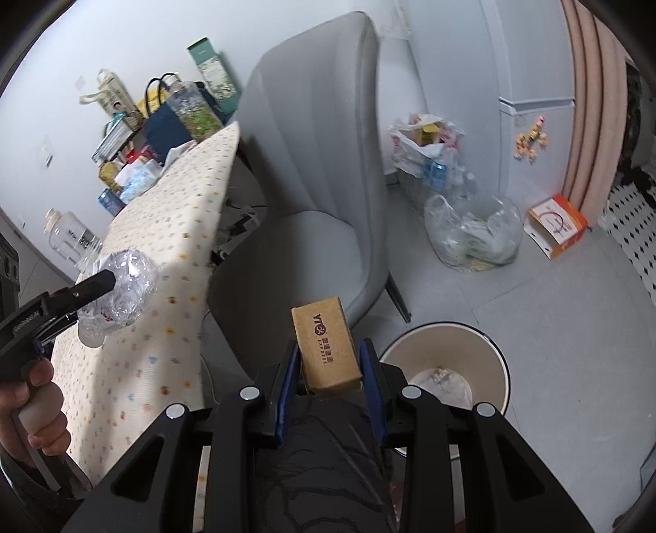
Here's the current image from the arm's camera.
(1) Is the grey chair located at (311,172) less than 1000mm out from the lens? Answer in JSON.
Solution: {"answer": true}
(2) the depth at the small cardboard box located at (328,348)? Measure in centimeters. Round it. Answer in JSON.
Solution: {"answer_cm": 12}
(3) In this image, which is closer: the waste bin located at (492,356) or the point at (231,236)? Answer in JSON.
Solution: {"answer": "waste bin located at (492,356)"}
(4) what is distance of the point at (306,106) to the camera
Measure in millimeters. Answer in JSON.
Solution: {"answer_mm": 432}
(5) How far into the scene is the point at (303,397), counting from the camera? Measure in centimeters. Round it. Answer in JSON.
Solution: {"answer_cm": 34}
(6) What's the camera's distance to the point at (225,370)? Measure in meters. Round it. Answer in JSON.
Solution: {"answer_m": 0.94}
